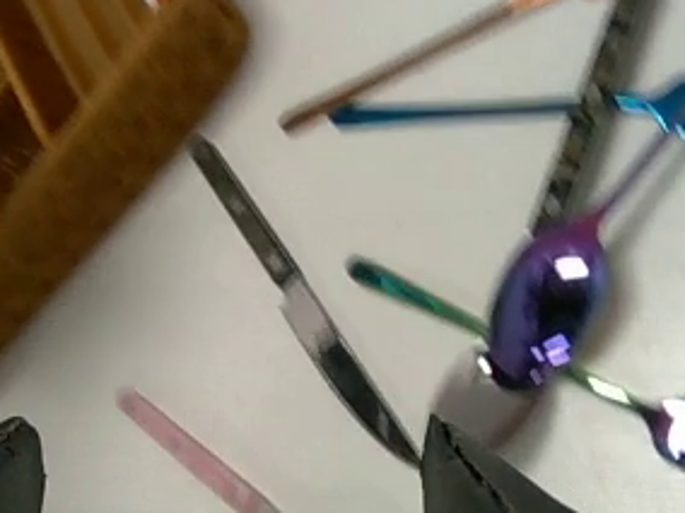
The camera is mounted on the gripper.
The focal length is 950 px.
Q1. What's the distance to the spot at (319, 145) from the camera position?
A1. 468mm

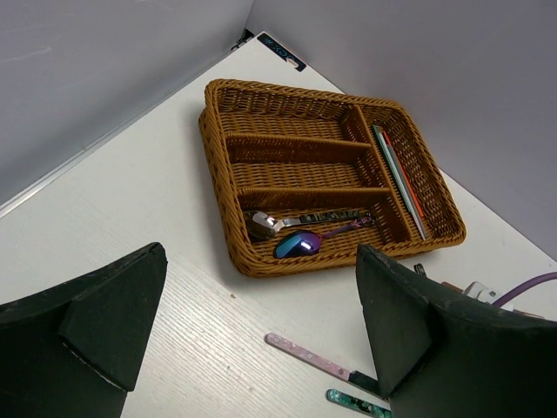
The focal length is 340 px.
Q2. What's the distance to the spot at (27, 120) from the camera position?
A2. 356mm

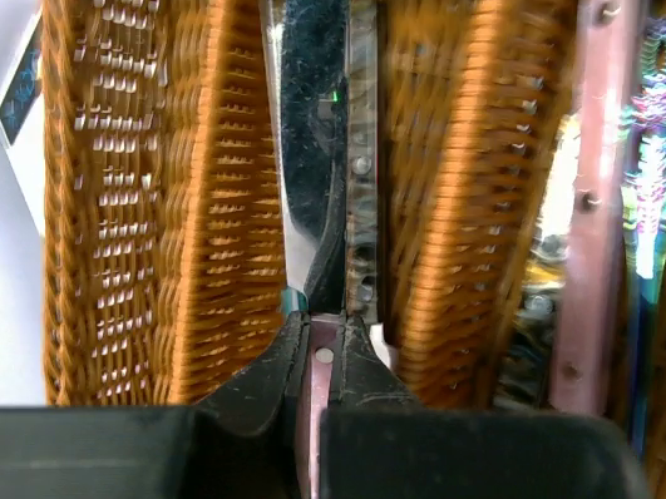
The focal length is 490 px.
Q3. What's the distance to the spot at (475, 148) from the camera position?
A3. 111mm

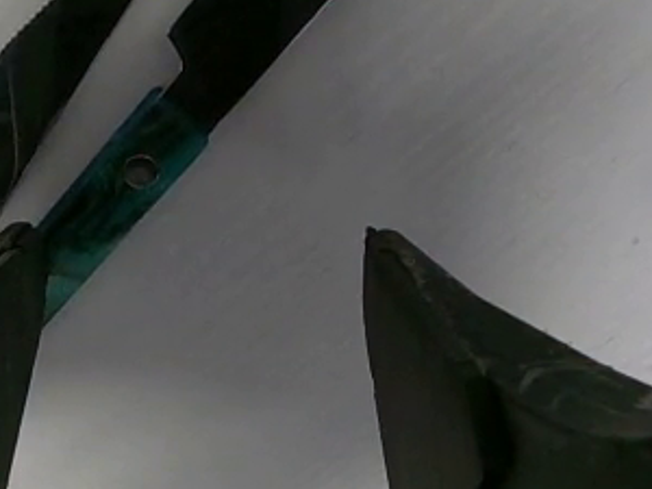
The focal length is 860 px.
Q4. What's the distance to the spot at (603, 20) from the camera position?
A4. 150mm

